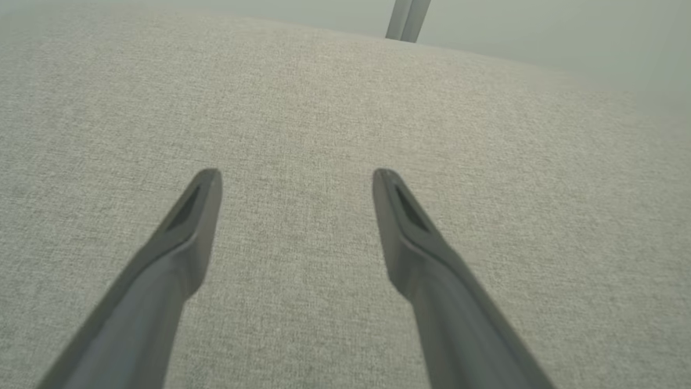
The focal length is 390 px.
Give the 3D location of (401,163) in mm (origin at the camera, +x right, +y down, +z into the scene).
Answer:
(38, -21, 264)

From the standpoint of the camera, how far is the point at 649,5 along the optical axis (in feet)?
2.522

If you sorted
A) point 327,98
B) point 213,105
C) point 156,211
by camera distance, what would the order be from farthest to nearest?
point 327,98
point 213,105
point 156,211

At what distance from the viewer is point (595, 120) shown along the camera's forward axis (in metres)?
0.367

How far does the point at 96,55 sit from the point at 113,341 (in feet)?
1.052

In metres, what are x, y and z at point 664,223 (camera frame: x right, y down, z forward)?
(0.208, 0.018, 0.277)

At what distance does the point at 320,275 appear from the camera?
0.640 ft

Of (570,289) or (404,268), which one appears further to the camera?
(570,289)

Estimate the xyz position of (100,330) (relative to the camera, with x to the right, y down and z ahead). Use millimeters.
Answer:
(-40, 23, 59)

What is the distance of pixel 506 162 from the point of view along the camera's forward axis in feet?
0.948

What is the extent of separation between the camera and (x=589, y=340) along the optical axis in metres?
0.208

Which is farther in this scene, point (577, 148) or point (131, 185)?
point (577, 148)

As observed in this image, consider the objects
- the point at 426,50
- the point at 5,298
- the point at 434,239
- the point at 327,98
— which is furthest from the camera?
the point at 426,50

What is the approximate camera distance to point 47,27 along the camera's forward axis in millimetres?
322

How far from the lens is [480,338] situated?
0.068m

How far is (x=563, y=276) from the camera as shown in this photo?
228mm

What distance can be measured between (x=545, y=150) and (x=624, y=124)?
0.411 feet

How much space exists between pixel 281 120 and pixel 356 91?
84mm

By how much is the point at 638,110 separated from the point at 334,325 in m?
0.398

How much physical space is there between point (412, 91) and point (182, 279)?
0.302 m

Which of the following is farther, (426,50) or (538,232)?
(426,50)

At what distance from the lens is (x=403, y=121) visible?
301 mm

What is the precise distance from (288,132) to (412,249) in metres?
0.195
